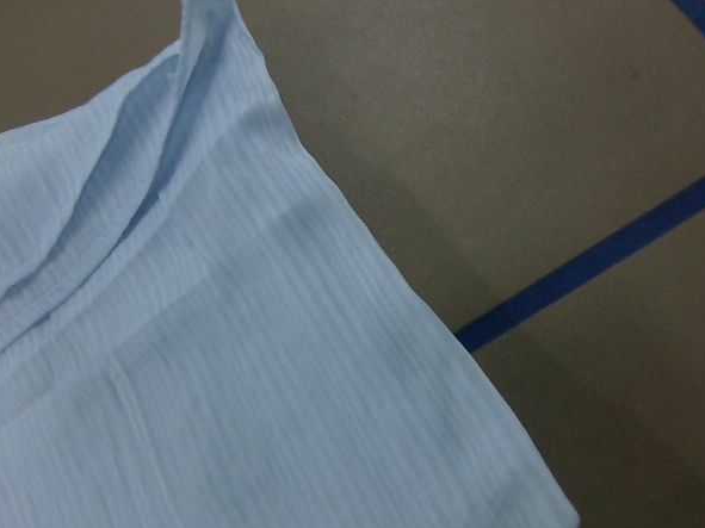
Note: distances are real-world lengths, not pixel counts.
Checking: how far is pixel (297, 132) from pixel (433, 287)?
Roughly 3.6 inches.
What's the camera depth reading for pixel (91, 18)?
Roughly 11.4 inches.
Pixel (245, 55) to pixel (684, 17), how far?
Roughly 7.0 inches.
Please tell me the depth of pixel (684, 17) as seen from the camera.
Roughly 8.4 inches.
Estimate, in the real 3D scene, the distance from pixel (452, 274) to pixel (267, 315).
Roughly 2.9 inches.
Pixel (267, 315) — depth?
Roughly 8.5 inches.
